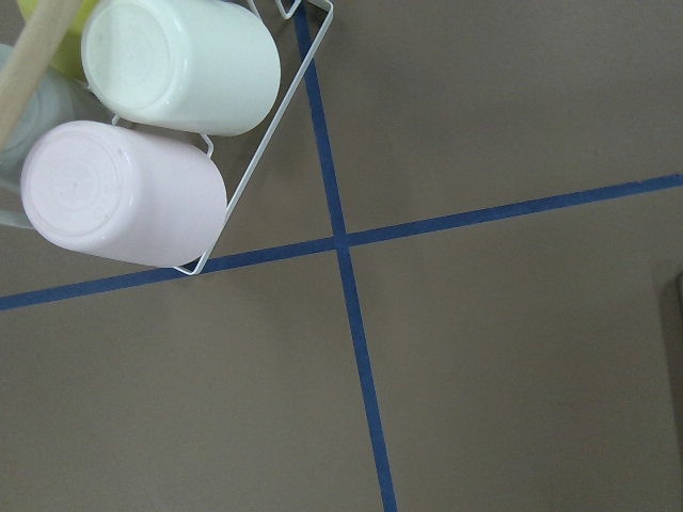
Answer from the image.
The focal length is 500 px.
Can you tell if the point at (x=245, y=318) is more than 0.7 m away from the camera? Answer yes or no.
no
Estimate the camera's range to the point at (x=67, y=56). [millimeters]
254 mm
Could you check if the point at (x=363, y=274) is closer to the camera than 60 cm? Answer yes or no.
yes
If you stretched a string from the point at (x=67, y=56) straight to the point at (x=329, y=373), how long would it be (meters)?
0.263 m
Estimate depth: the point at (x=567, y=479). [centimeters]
37.9 cm
